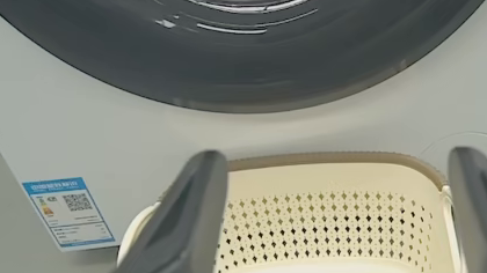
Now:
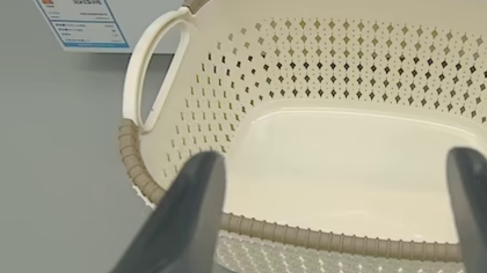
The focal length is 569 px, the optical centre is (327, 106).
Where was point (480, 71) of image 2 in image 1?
[397, 219]
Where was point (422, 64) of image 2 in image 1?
[351, 221]
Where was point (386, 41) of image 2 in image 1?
[320, 206]
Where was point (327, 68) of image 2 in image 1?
[278, 235]
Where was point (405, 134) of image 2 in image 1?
out of view
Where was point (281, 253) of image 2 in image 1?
out of view
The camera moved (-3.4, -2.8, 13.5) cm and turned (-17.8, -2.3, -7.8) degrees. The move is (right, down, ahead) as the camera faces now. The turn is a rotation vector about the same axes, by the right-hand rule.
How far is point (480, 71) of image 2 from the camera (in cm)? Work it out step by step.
Match in image 1: (397, 219)
Lens distortion: small
Corrected for the turn = (397, 219) rotated by (17.8, 2.3, 7.8) degrees = (415, 51)
Shift in x = 415 - 480 = -65 px
Pixels from centre = 415 - 327 = 88 px
Depth = (focal length · move right - pixels from centre · move ahead) / shift = (569 · (-3.4) - 88 · 13.5) / (-65) = (-1934.6 - 1188) / (-65) = -3122.6 / (-65) = 48.0 cm
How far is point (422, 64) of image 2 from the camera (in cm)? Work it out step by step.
Match in image 1: (351, 221)
Lens distortion: small
Corrected for the turn = (351, 221) rotated by (17.8, 2.3, 7.8) degrees = (370, 47)
Shift in x = 370 - 422 = -52 px
Pixels from centre = 370 - 327 = 43 px
Depth = (focal length · move right - pixels from centre · move ahead) / shift = (569 · (-3.4) - 43 · 13.5) / (-52) = (-1934.6 - 580.5) / (-52) = -2515.1 / (-52) = 48.4 cm
